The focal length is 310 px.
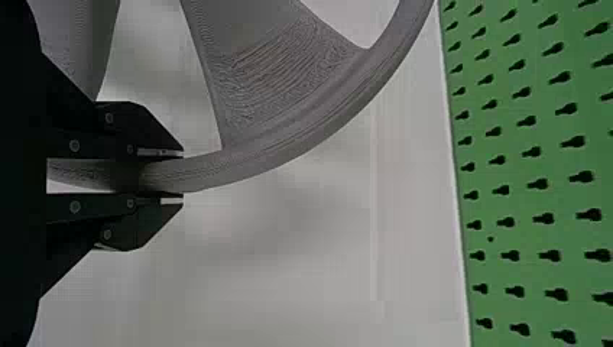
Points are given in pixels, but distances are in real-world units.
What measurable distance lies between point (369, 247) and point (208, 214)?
0.214 m

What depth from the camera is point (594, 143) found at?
1.318 ft

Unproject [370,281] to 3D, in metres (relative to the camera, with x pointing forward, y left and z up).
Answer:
(0.401, -0.081, -0.135)

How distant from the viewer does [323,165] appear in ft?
1.313

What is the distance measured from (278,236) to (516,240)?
1.174 feet

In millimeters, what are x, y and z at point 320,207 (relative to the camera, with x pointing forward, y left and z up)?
(384, -15, -38)

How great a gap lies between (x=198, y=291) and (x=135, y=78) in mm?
209

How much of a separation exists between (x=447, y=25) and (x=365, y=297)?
56.4 cm

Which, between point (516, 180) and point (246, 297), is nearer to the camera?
point (246, 297)

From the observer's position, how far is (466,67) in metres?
0.580

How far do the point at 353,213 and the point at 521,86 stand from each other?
348mm

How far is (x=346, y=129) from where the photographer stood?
43.6 centimetres

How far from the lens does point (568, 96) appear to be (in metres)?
0.436

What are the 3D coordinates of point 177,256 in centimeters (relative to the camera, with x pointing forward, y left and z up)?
(28.6, 12.0, -7.4)

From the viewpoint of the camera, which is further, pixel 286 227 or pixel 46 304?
pixel 286 227

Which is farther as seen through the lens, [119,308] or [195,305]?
[195,305]

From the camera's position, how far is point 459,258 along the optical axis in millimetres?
511

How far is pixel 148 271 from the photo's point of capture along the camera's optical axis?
0.270 meters

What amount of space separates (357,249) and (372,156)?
0.135 meters

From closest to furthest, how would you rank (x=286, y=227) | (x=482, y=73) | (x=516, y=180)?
(x=286, y=227), (x=516, y=180), (x=482, y=73)

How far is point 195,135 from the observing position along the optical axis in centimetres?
31.8

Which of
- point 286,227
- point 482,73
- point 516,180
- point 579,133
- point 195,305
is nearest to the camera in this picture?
point 195,305

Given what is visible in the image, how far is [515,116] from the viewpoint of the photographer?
0.490 meters
